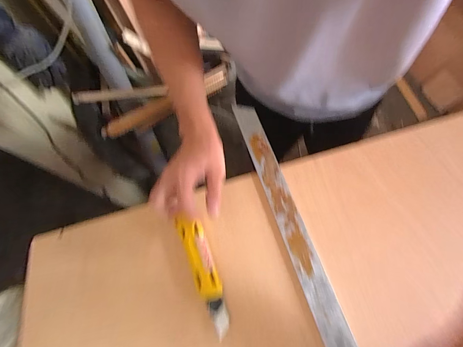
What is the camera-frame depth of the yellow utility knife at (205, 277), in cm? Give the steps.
Edge pixels: (181, 216), (223, 337)
Actual size across the view ≈ 17.6 cm
Size in the image = √((223 - 181)² + (337 - 216)²) = 128 px
Focal length ≈ 240 px
Distance from the camera = focal length · actual size / size in the image = 240 · 17.6 / 128 = 33.0 cm
